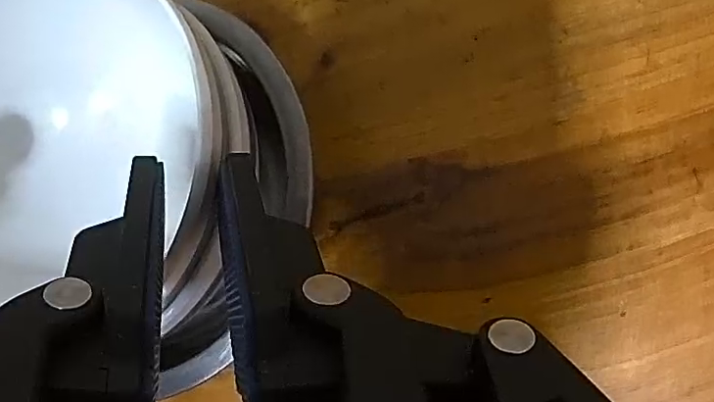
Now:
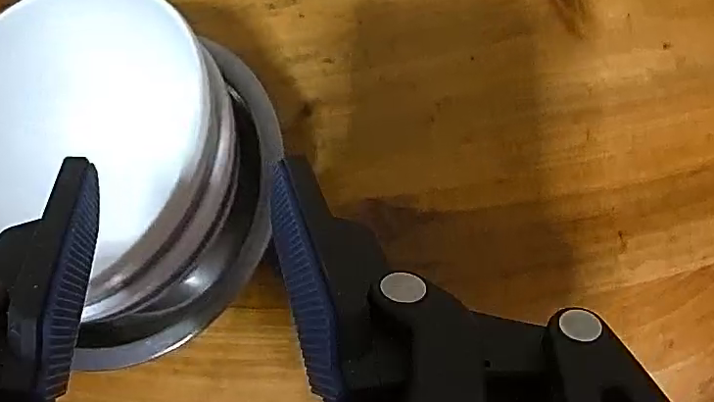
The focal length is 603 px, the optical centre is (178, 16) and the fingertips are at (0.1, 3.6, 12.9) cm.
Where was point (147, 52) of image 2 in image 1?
[121, 29]
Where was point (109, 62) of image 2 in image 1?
[85, 55]
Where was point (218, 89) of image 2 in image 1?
[213, 57]
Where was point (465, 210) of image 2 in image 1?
[522, 160]
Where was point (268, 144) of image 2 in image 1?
[285, 109]
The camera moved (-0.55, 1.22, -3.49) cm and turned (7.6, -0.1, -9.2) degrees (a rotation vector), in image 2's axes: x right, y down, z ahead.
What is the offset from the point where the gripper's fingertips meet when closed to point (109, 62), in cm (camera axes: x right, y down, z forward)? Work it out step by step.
In image 1: (85, 55)
Lens distortion: small
With the camera's turn undone = (85, 55) rotated by (-7.6, 0.1, 9.2) degrees = (73, 120)
Shift in y = 120 − 62 = 58 px
Pixels from centre = 120 − 16 = 104 px
Depth = (focal length × move down − pixels from centre × move ahead) / shift = (603 × 1.22 − 104 × (-3.49)) / 58 = (735.66 − (-362.96)) / 58 = 1098.62 / 58 = 18.9 cm
Right of the camera = (x − centre x) × depth / focal length = (109 − 178) × 18.9 / 603 = -2.2 cm
Down from the camera = (y − centre y) × depth / focal length = (62 − 16) × 18.9 / 603 = 1.4 cm
From the fingertips = (right, down, depth) − fingertips = (-2.2, 1.4, 18.9) − (0.1, 3.6, 12.9) = (-2.3, -2.2, 6.0) cm
Between the fingers? no
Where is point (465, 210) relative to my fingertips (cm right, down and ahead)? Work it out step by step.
In image 1: (522, 160)
Lens distortion: large, but it mostly cancels out here
With the camera's turn undone = (522, 160) rotated by (-7.6, 0.1, 9.2) degrees = (505, 305)
Shift in y = 305 − 210 = 95 px
Pixels from centre = 305 − 16 = 289 px
Depth = (focal length × move down − pixels from centre × move ahead) / shift = (603 × 1.22 − 289 × (-3.49)) / 95 = (735.66 − (-1008.61)) / 95 = 1744.27 / 95 = 18.4 cm
Right of the camera ≈ 9.9 cm
Down from the camera ≈ 6.7 cm
From the fingertips = (right, down, depth) − fingertips = (9.9, 6.7, 18.4) − (0.1, 3.6, 12.9) = (9.8, 3.1, 5.5) cm
Between the fingers? no
